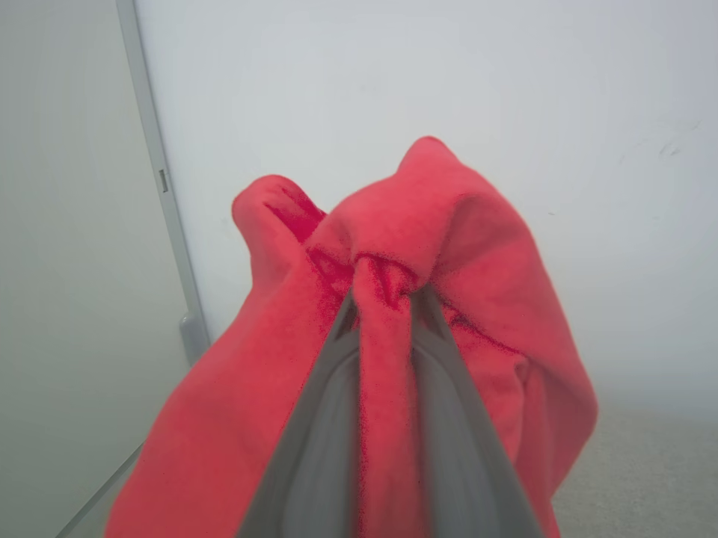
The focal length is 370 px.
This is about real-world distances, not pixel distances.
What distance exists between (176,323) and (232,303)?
0.101m

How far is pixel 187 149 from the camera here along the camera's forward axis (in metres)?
0.636

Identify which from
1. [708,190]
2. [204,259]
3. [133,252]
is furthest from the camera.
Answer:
[204,259]

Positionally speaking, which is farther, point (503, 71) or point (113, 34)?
point (113, 34)

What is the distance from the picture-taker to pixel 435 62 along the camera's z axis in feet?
1.392

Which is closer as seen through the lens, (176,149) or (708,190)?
(708,190)

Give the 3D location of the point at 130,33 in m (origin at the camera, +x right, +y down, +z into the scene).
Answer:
(-0.323, -0.334, 0.527)

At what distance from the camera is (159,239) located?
2.124ft

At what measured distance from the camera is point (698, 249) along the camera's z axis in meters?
0.382

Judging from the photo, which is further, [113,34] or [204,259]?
[204,259]

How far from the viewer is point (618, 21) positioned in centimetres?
33.3

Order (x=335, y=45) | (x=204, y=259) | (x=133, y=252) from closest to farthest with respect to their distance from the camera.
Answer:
1. (x=335, y=45)
2. (x=133, y=252)
3. (x=204, y=259)

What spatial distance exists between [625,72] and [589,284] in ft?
0.837

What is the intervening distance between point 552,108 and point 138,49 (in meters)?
0.581

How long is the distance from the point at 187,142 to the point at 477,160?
475 mm

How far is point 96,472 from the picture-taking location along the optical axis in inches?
23.95

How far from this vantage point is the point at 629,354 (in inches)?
18.34

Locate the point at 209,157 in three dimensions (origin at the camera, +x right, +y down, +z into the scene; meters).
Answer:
(-0.246, -0.185, 0.624)

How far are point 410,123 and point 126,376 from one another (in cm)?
59.8

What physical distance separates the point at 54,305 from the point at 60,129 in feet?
0.749

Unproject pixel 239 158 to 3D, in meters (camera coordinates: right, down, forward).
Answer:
(-0.189, -0.178, 0.599)

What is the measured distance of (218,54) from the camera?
53.9 centimetres

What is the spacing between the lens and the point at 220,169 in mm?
626
